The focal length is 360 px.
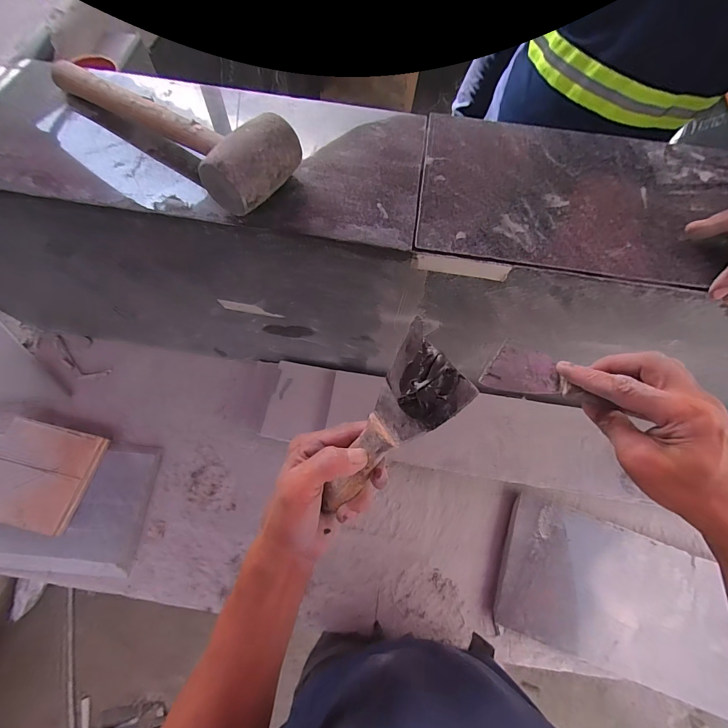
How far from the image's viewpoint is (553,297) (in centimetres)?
40.8

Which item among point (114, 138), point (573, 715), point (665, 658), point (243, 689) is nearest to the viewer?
point (243, 689)

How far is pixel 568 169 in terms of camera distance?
428mm

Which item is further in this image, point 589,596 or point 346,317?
point 589,596

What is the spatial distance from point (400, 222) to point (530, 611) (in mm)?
651

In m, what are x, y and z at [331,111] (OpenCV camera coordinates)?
(-0.042, -0.327, 0.461)

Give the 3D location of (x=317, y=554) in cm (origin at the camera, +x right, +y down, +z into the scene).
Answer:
(-4.1, 16.7, 31.3)

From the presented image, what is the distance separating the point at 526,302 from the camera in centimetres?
42.7

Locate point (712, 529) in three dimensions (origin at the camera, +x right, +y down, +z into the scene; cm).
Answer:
(24.6, 11.7, 25.1)

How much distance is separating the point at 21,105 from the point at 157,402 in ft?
1.588

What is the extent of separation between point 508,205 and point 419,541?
0.562 meters

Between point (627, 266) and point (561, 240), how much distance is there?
0.236 ft

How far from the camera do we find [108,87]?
1.324 feet

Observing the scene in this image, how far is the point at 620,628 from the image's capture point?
1.964 feet

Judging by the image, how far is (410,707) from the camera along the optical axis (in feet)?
0.963

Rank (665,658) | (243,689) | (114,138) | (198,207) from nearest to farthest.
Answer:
(243,689), (198,207), (114,138), (665,658)

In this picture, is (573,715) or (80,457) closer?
(80,457)

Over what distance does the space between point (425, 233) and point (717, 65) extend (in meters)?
0.562

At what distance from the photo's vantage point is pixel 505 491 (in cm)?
68.2

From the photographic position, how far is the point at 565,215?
15.62 inches

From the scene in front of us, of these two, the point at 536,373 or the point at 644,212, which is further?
the point at 644,212

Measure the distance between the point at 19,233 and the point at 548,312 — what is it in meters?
0.687

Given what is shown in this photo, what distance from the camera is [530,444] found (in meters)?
0.643
